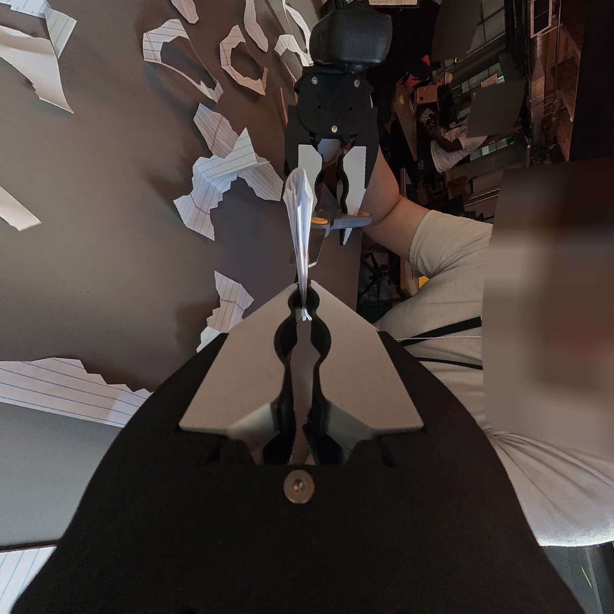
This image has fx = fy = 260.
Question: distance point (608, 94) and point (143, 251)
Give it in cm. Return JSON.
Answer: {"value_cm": 555.0}

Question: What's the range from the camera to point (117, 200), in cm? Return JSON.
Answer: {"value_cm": 20.0}

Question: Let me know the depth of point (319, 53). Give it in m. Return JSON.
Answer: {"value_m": 0.203}

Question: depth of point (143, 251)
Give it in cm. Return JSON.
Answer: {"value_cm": 20.9}

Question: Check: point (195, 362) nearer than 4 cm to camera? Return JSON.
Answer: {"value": false}

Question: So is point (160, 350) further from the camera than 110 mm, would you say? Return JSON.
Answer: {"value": true}

